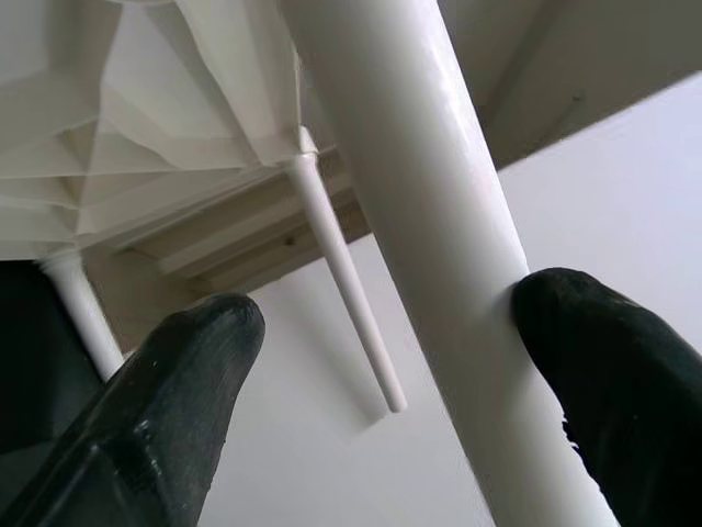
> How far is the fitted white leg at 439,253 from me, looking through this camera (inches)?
3.5 inches
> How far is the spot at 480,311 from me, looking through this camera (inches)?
3.5 inches
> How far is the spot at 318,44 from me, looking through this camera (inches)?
3.2 inches
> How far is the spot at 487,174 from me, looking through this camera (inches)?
3.6 inches
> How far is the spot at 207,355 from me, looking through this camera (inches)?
2.9 inches
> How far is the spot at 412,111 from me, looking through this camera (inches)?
3.2 inches
